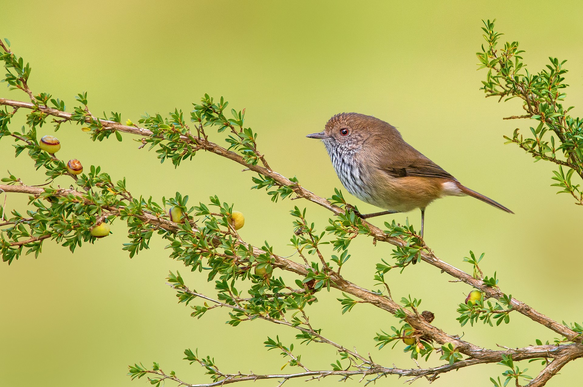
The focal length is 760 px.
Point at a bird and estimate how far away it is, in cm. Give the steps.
Location: (386, 167)
Edges: (313, 133), (512, 212)
Size in the image = √((512 - 313)² + (212 - 133)²) = 214 px
Real size ≈ 9.6 cm
Depth = focal length × real size / size in the image = 760 × 9.6 / 214 = 34.1 cm
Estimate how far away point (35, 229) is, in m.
0.25
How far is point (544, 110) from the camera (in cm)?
26.6
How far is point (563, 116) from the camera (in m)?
0.27
